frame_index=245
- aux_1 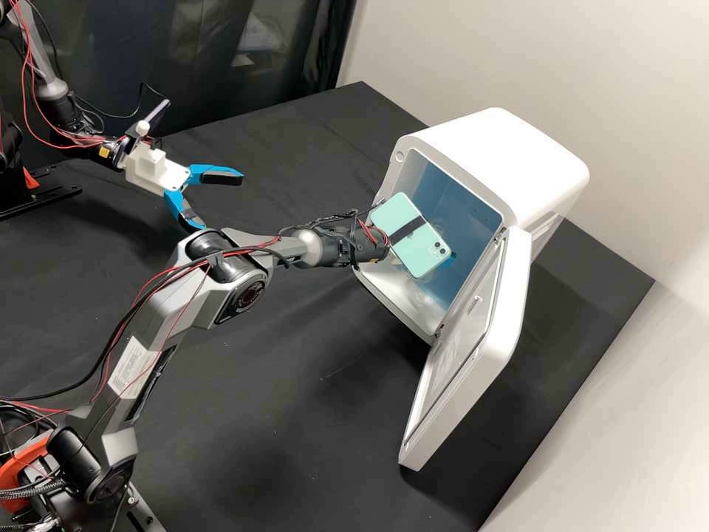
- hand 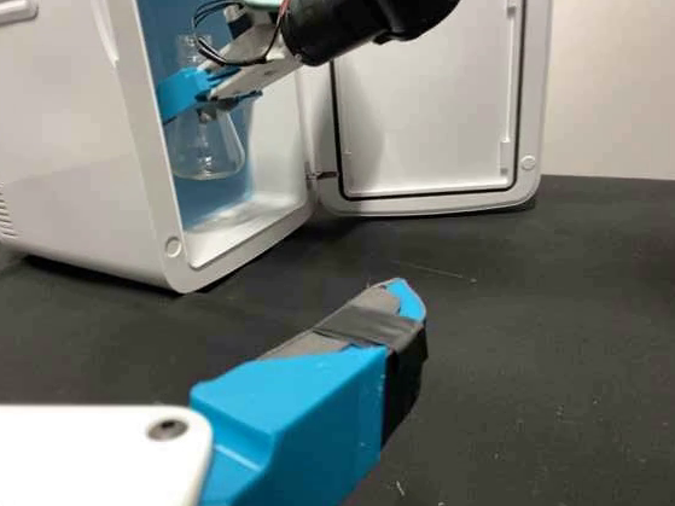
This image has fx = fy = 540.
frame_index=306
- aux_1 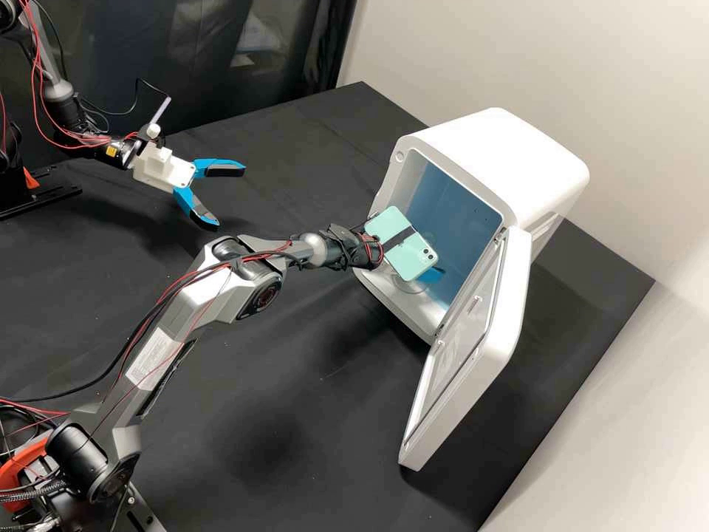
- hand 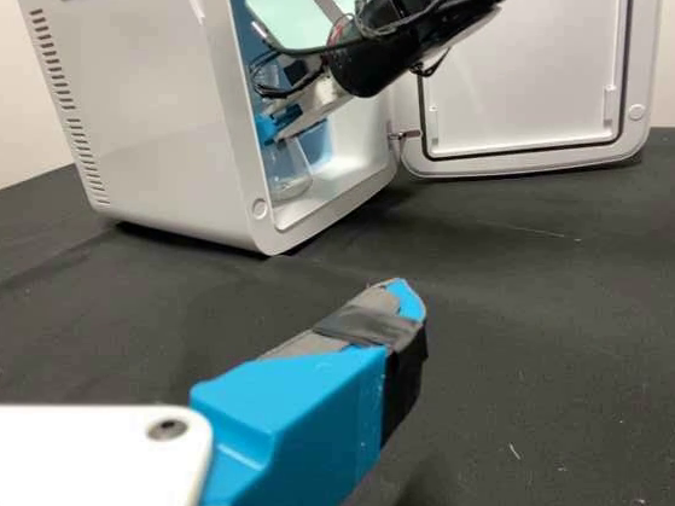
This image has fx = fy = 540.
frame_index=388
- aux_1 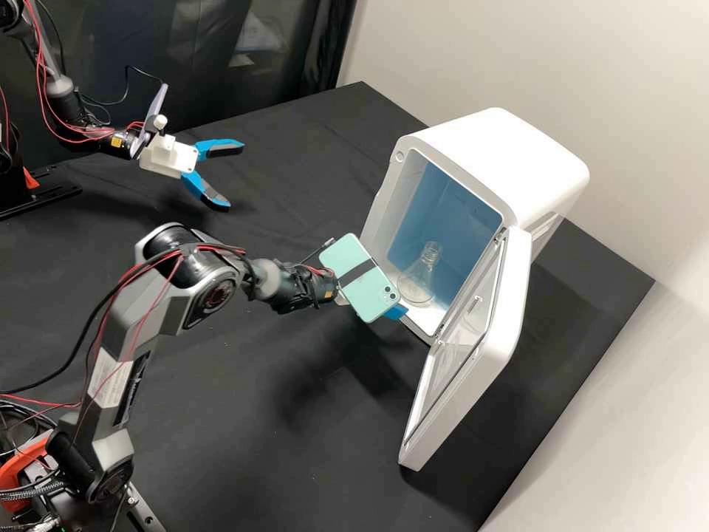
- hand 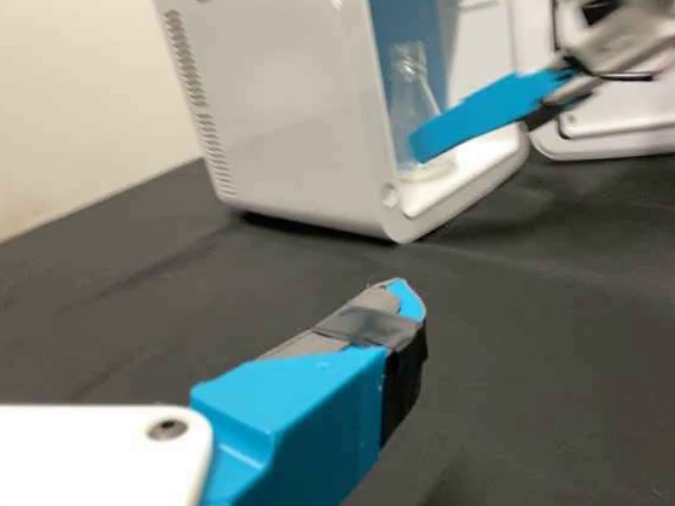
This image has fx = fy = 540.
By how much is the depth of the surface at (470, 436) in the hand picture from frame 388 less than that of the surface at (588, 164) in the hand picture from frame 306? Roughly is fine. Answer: 13 inches
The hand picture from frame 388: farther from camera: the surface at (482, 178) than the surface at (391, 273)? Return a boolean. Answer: true
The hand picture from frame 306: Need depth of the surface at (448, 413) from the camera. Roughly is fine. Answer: approx. 12 inches
